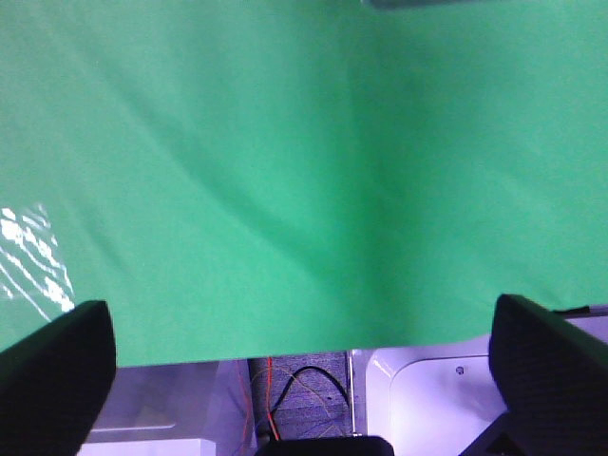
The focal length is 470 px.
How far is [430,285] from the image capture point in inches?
11.83

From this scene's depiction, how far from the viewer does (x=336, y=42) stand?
9.65 inches

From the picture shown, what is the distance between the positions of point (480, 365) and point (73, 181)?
516mm

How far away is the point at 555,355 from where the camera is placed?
95mm

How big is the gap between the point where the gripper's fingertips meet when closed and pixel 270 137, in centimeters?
16.0

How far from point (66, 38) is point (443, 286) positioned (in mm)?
259

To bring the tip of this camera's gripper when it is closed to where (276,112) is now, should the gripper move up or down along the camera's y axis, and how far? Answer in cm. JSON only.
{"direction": "up", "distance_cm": 8.4}

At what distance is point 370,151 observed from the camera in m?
0.27

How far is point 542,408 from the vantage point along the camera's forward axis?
10.0 cm

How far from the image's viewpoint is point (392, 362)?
1.915ft

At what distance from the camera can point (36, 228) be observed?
283mm

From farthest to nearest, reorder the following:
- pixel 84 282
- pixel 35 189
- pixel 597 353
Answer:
pixel 84 282 > pixel 35 189 > pixel 597 353

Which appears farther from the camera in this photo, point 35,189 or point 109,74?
point 35,189

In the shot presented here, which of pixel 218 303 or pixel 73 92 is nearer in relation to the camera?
pixel 73 92

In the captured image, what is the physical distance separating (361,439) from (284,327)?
0.339 feet

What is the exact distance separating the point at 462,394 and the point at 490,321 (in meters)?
0.34

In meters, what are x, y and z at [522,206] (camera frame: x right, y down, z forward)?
(0.131, 0.000, 0.281)

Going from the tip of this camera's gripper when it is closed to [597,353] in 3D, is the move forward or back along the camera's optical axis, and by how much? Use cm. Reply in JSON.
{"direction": "back", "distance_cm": 3.2}

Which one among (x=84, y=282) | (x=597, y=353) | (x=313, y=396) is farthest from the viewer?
(x=313, y=396)

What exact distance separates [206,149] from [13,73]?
4.19 inches

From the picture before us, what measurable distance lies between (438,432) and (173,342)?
1.492 feet

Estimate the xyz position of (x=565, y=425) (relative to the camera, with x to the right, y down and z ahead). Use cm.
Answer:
(5.2, 4.3, 9.2)

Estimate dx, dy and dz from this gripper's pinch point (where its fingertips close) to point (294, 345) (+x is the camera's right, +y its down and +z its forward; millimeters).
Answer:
(-5, 61, 196)

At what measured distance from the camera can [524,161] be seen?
0.27 meters

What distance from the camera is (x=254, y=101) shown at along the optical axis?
10.07 inches

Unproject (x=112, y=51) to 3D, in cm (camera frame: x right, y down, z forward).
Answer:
(-9.9, -8.1, 24.6)

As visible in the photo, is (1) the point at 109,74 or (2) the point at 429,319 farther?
(2) the point at 429,319
